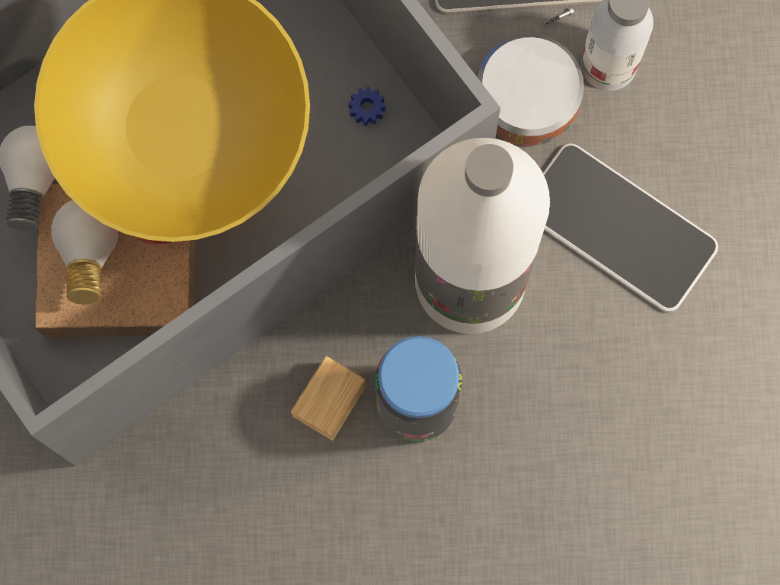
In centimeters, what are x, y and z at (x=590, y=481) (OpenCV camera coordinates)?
(15.5, 14.7, 137.6)

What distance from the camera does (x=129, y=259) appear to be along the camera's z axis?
4.508 ft

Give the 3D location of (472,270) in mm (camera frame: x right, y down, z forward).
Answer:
(55, -15, 1193)

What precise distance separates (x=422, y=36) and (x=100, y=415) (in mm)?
362

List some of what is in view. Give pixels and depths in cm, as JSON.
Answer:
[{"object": "bulb", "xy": [24, 177], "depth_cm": 135.2}, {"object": "bottle", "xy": [616, 43], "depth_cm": 134.9}]

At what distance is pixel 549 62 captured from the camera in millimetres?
1415

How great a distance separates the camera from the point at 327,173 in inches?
56.25

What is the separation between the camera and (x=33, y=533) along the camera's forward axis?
4.494 ft

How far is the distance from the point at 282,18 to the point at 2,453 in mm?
417

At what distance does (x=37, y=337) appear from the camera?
1.400m

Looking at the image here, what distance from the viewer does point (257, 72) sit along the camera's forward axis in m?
1.304

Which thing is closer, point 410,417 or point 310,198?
point 410,417

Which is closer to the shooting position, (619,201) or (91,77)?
(91,77)

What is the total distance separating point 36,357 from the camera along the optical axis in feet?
4.583

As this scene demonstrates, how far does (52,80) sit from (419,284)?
31.4cm

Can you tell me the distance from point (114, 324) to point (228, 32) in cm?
24.2

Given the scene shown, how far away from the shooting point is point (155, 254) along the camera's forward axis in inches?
54.13
